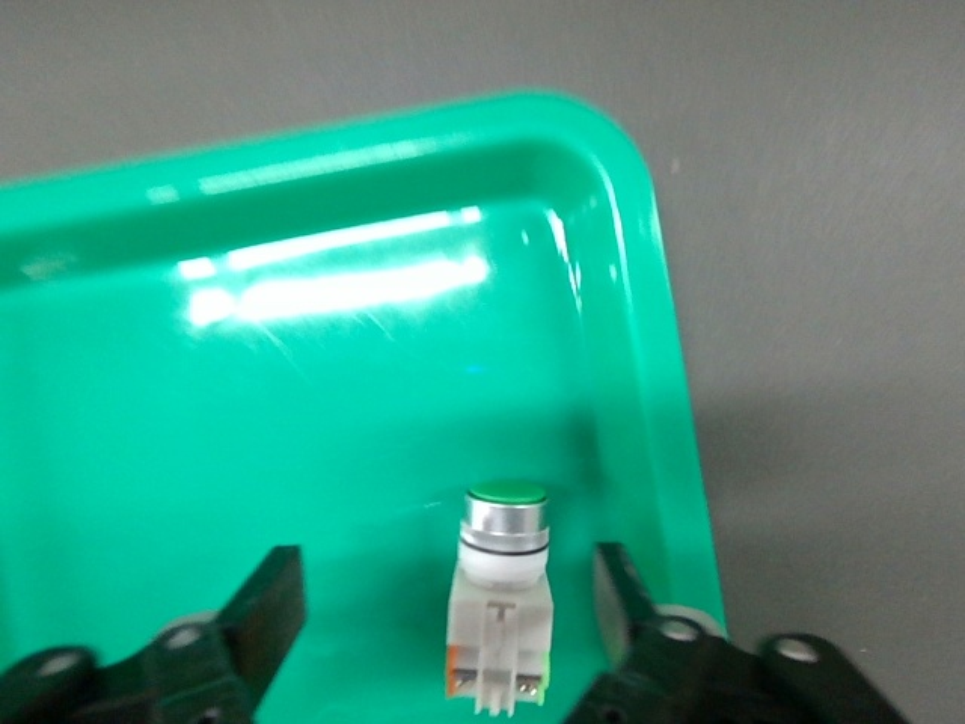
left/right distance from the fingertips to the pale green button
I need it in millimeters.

Right: 15 millimetres

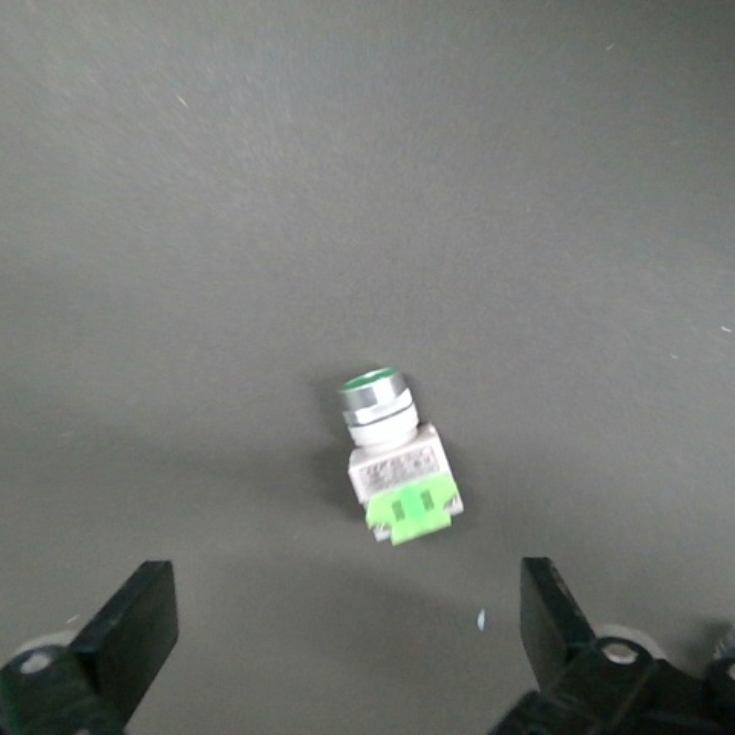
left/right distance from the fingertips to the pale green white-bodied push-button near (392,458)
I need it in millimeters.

Right: 12 millimetres

